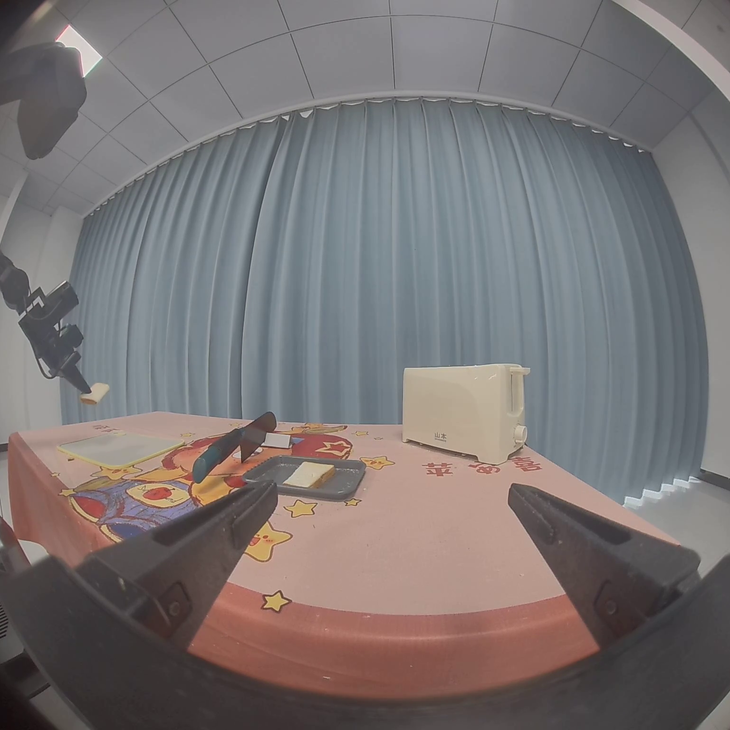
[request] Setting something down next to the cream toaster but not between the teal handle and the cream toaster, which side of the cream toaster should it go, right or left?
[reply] Right
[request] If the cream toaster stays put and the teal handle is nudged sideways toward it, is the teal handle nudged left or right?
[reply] Right
